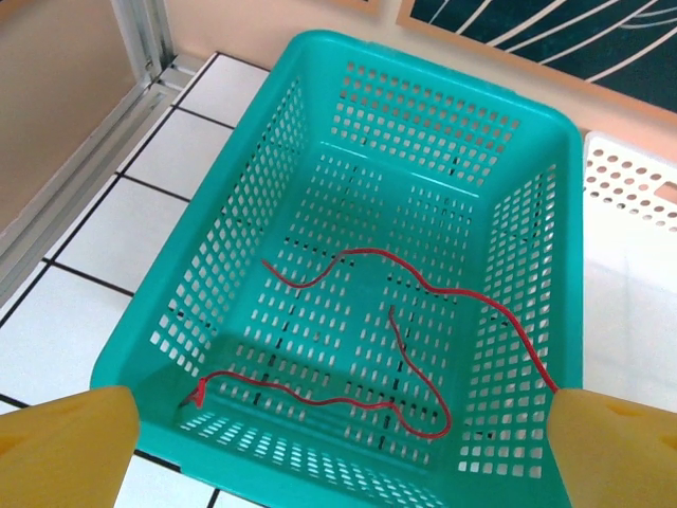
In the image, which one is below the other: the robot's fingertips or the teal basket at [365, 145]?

In the image, the robot's fingertips are below the teal basket at [365, 145].

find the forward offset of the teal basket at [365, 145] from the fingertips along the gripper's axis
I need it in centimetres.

36.5 cm or so.

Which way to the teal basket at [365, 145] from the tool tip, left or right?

Going by the photo, right.

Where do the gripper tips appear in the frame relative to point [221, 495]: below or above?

The gripper tips appear above point [221, 495] in the frame.

